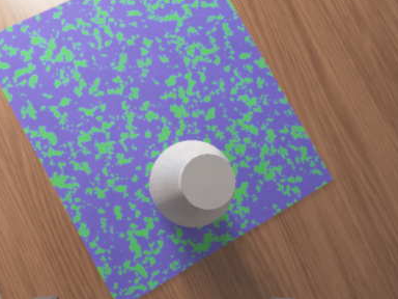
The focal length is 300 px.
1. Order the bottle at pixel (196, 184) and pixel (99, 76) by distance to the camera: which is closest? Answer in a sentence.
That's the bottle at pixel (196, 184).
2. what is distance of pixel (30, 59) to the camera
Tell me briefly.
Depth: 0.337 m.
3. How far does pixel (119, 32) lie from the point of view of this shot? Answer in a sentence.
I'd say 0.358 m.
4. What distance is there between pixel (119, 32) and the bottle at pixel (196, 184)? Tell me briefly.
approx 0.272 m
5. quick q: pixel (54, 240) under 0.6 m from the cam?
Yes
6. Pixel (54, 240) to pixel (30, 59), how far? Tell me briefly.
0.209 m
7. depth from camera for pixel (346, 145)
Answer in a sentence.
I'd say 0.390 m.
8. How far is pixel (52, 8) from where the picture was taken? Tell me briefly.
Maybe 0.349 m.
